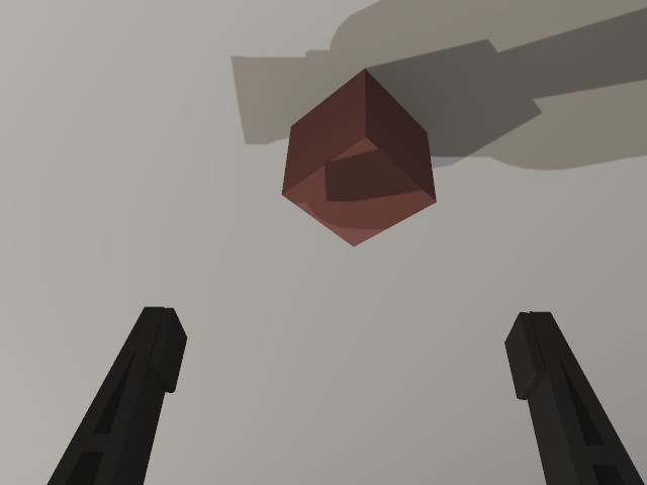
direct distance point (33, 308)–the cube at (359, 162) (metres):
0.197
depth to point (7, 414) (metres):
0.360
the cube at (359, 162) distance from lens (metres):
0.124
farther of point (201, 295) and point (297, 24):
point (201, 295)
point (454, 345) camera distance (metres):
0.253
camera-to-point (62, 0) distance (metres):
0.126
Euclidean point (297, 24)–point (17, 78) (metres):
0.083
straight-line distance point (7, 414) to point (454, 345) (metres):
0.318
